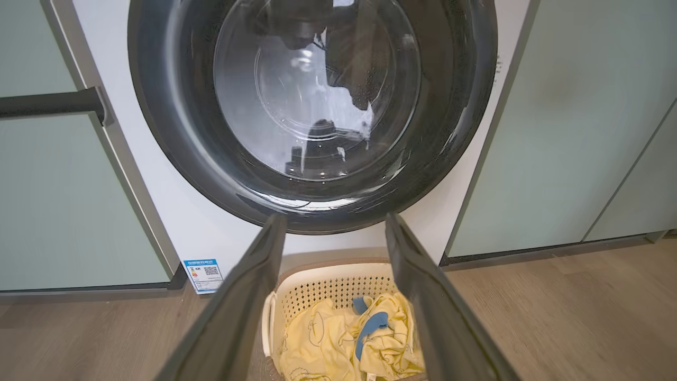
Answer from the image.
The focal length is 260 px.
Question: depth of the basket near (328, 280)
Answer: about 56.0 centimeters

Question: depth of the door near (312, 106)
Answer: about 42.0 centimeters

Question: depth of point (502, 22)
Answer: about 35.8 centimeters

